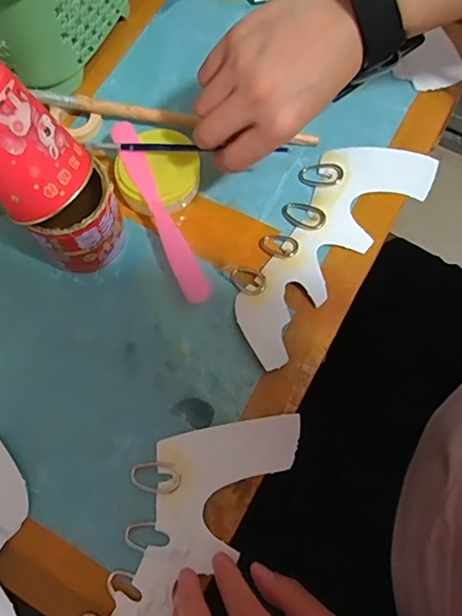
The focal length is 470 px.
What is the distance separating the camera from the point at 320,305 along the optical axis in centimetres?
35.7

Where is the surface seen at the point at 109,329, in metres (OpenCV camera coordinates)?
(-0.094, 0.015, 0.343)

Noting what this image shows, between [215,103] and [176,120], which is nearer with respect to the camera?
[215,103]

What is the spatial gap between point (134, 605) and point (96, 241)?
0.24 metres

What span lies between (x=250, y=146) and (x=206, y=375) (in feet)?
0.52

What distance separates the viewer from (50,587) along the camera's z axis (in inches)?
11.64

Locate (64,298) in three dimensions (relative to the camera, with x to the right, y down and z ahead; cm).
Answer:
(-13.1, -0.8, 35.1)

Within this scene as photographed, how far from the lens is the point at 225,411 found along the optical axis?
33.2cm

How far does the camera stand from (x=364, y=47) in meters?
0.29

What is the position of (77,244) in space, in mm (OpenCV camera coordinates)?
(-107, -44, 309)

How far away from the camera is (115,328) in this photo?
0.34 metres

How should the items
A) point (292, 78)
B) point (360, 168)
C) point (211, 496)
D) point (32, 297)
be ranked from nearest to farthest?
1. point (292, 78)
2. point (211, 496)
3. point (32, 297)
4. point (360, 168)

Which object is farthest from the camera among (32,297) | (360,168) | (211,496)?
(360,168)

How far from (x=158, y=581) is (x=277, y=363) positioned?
16.3cm

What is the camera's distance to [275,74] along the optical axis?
0.28 meters

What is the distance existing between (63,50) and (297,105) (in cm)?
21.1

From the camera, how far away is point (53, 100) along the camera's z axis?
15.03 inches

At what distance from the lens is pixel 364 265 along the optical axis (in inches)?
14.76

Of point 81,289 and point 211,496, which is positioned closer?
point 211,496

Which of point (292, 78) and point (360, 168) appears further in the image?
point (360, 168)

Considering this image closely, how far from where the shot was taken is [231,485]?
0.32 metres

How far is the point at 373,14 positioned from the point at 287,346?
216 mm

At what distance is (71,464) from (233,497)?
11.4cm
